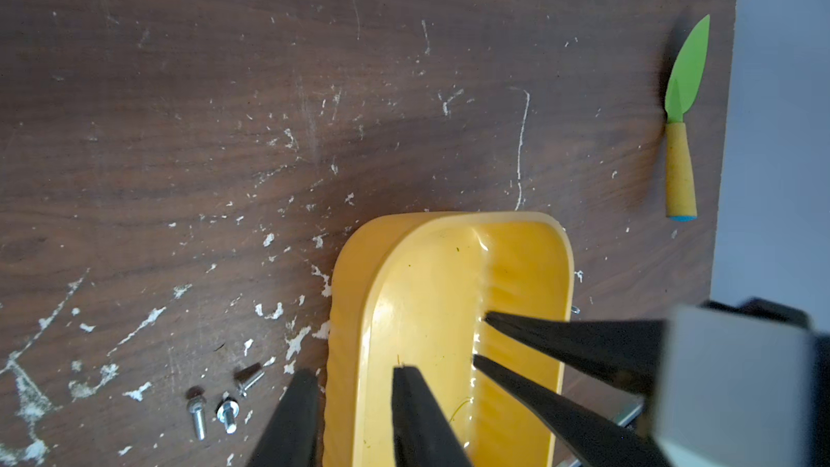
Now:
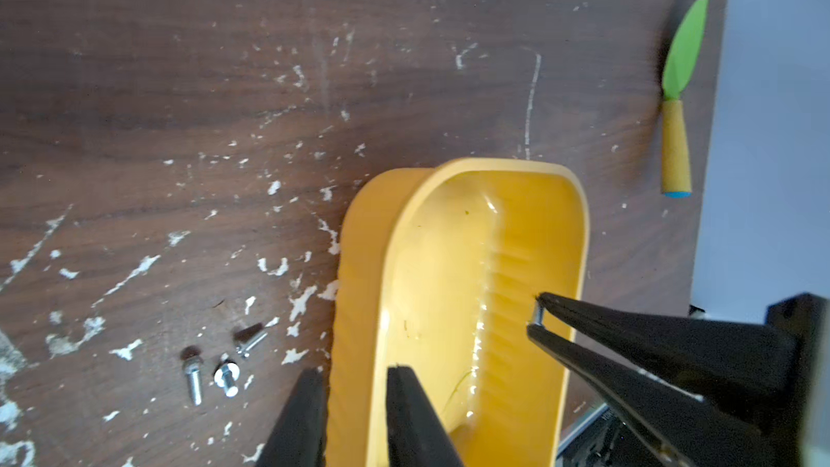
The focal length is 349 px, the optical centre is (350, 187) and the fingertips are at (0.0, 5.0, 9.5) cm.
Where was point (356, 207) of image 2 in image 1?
[346, 253]
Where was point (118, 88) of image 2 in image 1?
[128, 165]
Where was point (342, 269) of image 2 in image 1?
[333, 311]
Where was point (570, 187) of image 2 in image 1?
[552, 231]
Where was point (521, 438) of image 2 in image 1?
[516, 466]
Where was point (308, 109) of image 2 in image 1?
[299, 167]
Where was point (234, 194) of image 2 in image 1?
[232, 248]
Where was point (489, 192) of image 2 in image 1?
[478, 230]
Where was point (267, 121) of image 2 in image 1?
[261, 181]
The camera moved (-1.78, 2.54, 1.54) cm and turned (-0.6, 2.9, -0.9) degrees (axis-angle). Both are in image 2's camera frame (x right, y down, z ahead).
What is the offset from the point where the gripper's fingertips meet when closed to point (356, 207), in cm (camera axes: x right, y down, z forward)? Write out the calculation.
Same point in image 1: (346, 253)
Lens distortion: small
Corrected for the turn = (346, 253) rotated by (0.6, -2.9, 0.9) degrees = (327, 249)
Shift in y = 249 - 207 = 42 px
Pixels from centre = 249 - 187 = 62 px
Depth = (focal length * move down - pixels from centre * move ahead) / shift = (349 * 2.54 - 62 * 1.54) / 42 = (886.46 - 95.48) / 42 = 790.98 / 42 = 18.8 cm
Right of the camera = (x - centre x) * depth / focal length = (356 - 350) * 18.8 / 349 = 0.3 cm
Down from the camera = (y - centre y) * depth / focal length = (207 - 187) * 18.8 / 349 = 1.1 cm
Offset = (right, down, depth) - fingertips = (0.3, 1.1, 18.8) - (0.0, 5.0, 9.5) = (0.3, -3.9, 9.3) cm
Between the fingers? no
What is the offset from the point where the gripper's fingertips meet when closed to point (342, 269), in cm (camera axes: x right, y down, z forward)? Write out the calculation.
Same point in image 1: (333, 311)
Lens distortion: small, but non-square pixels can throw off triangulation
Depth: about 19.8 cm
Right of the camera: about -0.4 cm
Down from the camera: about 4.3 cm
Offset = (right, down, depth) - fingertips = (-0.4, 4.3, 19.8) - (0.0, 5.0, 9.5) = (-0.4, -0.7, 10.3) cm
Between the fingers? no
